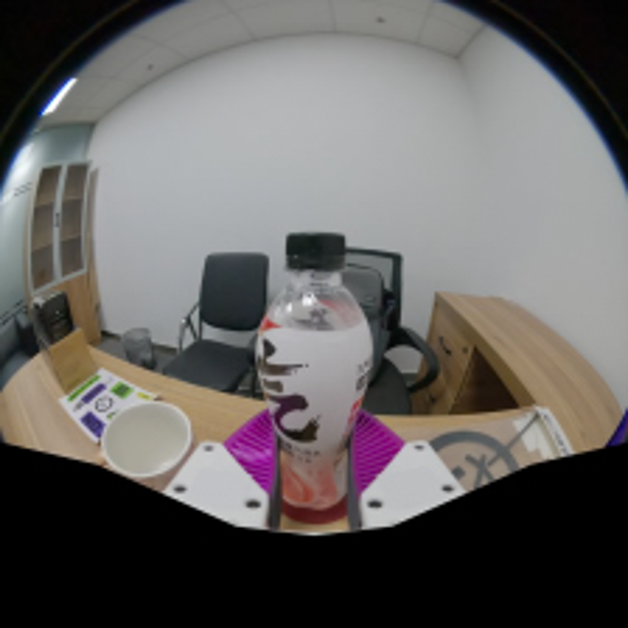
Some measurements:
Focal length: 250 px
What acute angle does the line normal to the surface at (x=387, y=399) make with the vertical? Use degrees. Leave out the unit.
3

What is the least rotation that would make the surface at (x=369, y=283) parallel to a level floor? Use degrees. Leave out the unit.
80

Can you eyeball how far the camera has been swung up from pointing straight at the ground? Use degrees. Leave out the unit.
70

